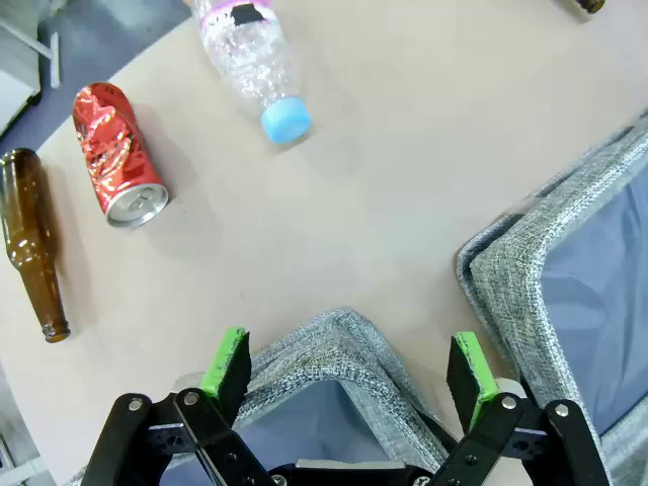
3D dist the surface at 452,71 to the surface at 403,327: 199 mm.
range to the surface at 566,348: 210 mm.
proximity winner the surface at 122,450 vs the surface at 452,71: The surface at 122,450.
